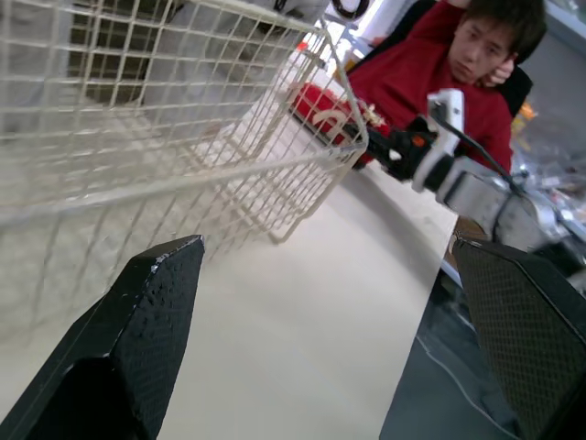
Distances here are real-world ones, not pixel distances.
the spot at column 532, row 414 ↔ the spot at column 550, row 387 distance: 9 mm
greater camera distance (the spot at column 569, row 293, the spot at column 287, row 272): The spot at column 287, row 272
the spot at column 356, row 153 or the spot at column 347, row 225 farther away: The spot at column 347, row 225
sensor-to-spot at column 150, row 426 distance: 68 mm
the spot at column 550, row 387 distance to camera: 62 mm
